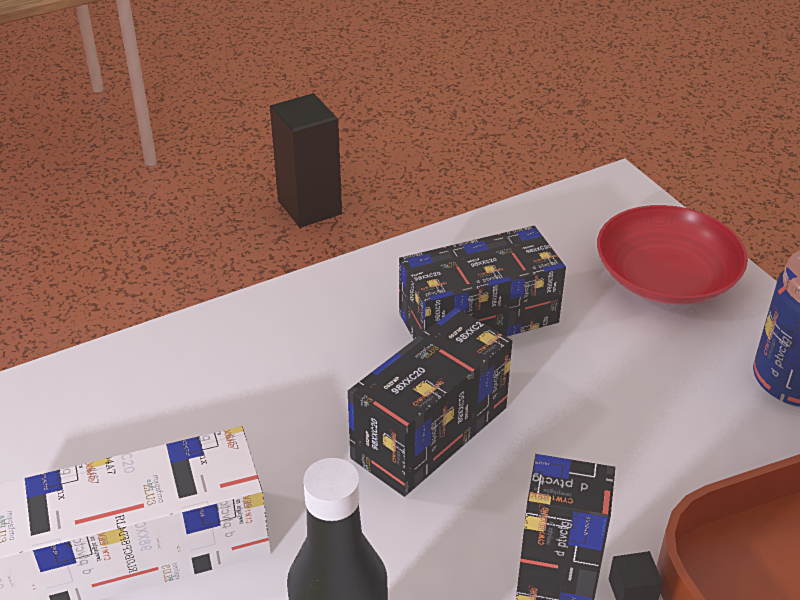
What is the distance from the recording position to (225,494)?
805 millimetres

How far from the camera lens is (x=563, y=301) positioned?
107.4 centimetres

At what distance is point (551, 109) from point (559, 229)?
175.7 centimetres

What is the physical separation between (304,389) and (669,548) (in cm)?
34.2

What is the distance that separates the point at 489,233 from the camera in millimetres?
1152

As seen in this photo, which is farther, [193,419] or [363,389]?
[193,419]

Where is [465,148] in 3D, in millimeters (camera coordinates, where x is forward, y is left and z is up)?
(2722, -157, 363)

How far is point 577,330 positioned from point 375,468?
0.252m

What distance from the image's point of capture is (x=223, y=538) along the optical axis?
2.714ft

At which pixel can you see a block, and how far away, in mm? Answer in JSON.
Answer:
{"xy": [635, 577], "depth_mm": 809}

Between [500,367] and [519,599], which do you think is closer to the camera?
[519,599]

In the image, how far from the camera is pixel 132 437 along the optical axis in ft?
3.103

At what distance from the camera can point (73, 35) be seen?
3138 mm

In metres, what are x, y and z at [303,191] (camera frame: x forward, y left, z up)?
(2.427, 0.206, 0.232)

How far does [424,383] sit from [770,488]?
279 mm

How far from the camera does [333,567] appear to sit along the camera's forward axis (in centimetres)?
64.1

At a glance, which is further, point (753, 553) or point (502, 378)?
point (502, 378)

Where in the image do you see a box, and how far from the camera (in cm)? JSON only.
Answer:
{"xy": [484, 283], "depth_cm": 98.8}

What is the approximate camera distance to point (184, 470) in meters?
0.822
